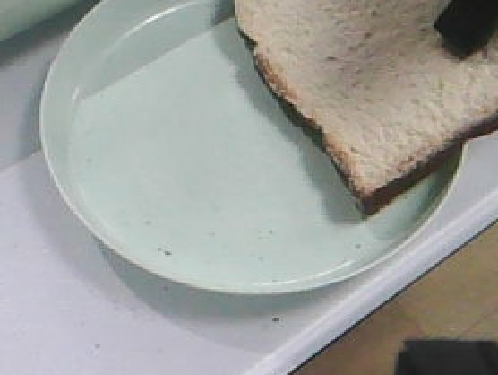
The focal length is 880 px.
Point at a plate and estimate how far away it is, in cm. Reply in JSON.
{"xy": [176, 156], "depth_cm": 38.9}
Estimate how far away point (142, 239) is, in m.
0.365
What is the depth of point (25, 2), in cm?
38.7
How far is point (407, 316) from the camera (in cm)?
119.2
